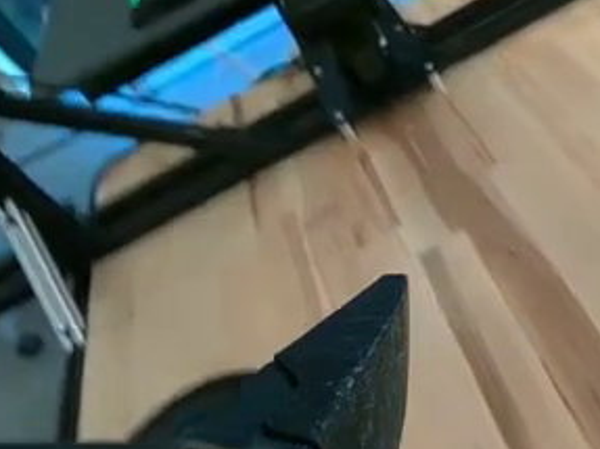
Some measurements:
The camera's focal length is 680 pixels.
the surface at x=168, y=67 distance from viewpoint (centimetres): 104.2
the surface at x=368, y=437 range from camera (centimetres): 7.9
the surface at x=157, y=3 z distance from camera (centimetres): 103.7
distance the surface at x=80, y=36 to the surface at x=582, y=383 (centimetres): 95.5
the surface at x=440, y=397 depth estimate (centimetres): 46.1
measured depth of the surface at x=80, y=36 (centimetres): 112.1
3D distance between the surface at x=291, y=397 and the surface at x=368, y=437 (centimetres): 1.5
